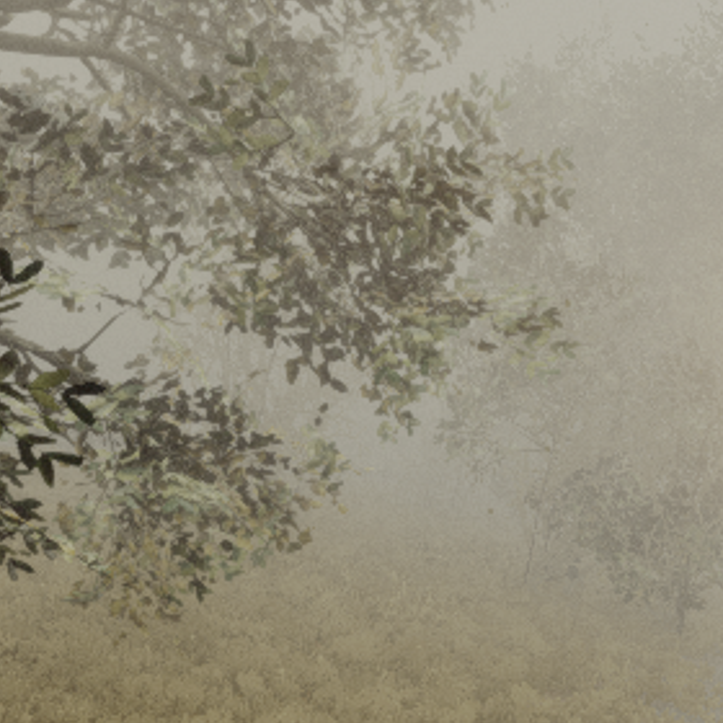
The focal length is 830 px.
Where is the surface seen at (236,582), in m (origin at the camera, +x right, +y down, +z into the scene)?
(-2.22, 4.25, 16.25)

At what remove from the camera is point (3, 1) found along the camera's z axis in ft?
29.4

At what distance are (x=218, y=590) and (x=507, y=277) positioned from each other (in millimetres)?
9326

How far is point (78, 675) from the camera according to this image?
10131mm

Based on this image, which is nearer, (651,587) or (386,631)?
(386,631)

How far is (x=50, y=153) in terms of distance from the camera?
724 cm

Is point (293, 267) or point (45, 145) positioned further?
point (293, 267)

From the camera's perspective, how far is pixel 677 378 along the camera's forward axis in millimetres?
18646

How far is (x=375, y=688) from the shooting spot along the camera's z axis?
458 inches

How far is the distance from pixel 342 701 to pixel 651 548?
36.5ft

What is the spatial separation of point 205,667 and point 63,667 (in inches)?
63.2

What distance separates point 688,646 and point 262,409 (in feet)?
47.3

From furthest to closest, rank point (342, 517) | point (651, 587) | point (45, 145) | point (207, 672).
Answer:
point (342, 517) → point (651, 587) → point (207, 672) → point (45, 145)

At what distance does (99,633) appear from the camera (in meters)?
11.4

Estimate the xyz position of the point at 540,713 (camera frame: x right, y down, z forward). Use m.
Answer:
(2.60, 5.07, 11.31)

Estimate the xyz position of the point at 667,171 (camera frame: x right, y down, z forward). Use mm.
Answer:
(8573, -5248, 22034)

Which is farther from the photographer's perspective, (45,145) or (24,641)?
(24,641)

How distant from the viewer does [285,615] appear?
1373 cm

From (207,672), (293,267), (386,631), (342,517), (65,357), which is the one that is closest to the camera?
(65,357)

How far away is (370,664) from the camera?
41.3 feet

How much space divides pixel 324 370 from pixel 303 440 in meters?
17.1

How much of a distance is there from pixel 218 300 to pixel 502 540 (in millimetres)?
24880
